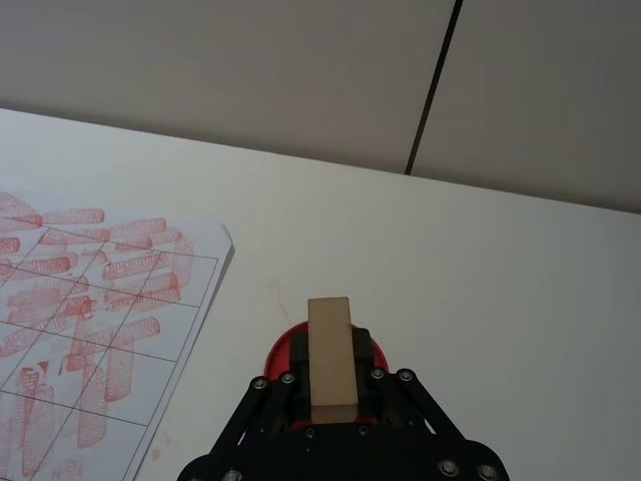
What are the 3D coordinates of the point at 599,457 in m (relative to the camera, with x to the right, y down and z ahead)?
(0.141, 0.109, 0.197)

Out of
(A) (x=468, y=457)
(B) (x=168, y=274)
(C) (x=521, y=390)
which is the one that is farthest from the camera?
(B) (x=168, y=274)

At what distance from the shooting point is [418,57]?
0.260 metres

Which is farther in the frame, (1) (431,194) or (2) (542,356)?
(1) (431,194)

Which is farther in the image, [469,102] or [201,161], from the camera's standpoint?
[201,161]

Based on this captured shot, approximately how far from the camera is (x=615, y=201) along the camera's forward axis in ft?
1.018

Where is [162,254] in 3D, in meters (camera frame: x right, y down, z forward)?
(-0.101, 0.009, 0.254)

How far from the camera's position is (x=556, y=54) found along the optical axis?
0.792ft

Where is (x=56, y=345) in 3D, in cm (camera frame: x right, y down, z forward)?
(-14.4, 5.7, 21.4)

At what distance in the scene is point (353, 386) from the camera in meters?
0.148

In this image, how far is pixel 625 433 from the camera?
0.205 metres

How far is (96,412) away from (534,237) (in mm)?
292

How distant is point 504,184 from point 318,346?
0.780 feet

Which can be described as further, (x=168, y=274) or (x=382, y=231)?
(x=382, y=231)

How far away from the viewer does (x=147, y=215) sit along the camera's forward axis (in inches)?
10.76

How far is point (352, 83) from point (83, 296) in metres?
0.225

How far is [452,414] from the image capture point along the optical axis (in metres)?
0.205

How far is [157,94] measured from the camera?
0.323 meters

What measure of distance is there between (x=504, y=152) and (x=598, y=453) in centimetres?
20.1

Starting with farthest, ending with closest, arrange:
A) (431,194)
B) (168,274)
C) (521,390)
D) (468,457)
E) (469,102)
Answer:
(431,194) → (469,102) → (168,274) → (521,390) → (468,457)

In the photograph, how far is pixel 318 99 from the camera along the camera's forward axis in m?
0.298

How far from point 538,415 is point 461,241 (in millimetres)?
116

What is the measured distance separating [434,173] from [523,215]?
7.6 cm
